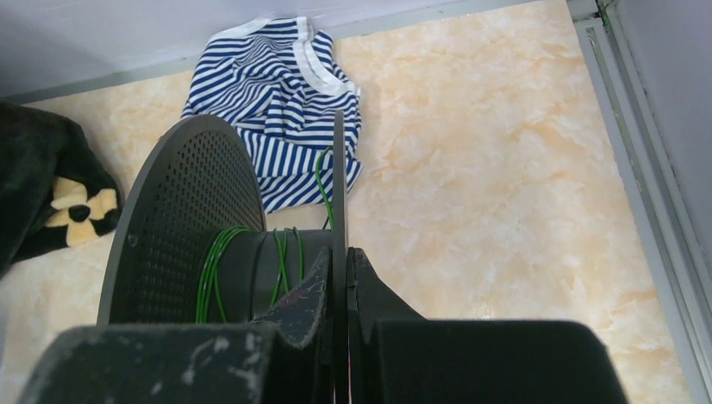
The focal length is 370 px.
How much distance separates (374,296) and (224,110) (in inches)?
14.75

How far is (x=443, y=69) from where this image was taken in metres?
0.421

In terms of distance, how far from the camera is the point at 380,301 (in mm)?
90

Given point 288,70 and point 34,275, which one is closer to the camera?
point 288,70

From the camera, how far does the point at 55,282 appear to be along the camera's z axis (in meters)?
0.426

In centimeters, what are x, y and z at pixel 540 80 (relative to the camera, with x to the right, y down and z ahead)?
(20.0, -13.1, 40.2)

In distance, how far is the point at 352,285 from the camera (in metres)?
0.103

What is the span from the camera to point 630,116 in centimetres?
39.9

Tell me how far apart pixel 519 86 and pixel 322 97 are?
8.45 inches

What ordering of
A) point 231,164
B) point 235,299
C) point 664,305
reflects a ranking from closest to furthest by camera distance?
1. point 235,299
2. point 231,164
3. point 664,305

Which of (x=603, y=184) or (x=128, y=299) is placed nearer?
(x=128, y=299)

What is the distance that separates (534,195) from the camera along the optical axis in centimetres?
37.5

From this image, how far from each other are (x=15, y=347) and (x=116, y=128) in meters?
0.274

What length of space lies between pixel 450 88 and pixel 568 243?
0.203 metres

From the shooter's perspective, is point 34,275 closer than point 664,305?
No

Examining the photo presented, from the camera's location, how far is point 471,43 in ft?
1.390

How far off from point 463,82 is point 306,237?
1.032 feet

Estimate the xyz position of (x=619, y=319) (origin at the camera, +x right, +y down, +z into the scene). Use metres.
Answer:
(0.242, 0.108, 0.338)

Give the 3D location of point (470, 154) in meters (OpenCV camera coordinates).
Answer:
(0.121, -0.051, 0.394)

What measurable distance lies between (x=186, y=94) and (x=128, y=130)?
8.5 cm

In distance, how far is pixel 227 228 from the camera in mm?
190

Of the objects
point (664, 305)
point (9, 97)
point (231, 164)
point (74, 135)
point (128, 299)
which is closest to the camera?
point (128, 299)

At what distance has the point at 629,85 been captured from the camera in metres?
0.411
